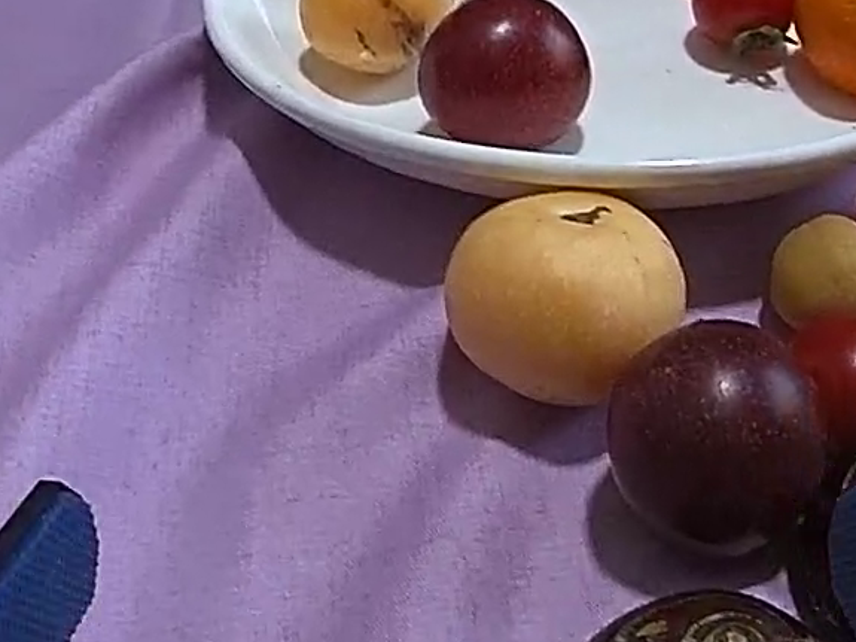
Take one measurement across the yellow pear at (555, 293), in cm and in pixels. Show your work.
Actual span ≈ 4.4 cm
Opposite edges: (480, 369), (639, 210)
Span in the image = sqrt((639 - 480)^2 + (369 - 210)^2) = 225 px
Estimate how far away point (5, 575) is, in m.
0.087
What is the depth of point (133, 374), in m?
0.198
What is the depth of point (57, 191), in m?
0.242
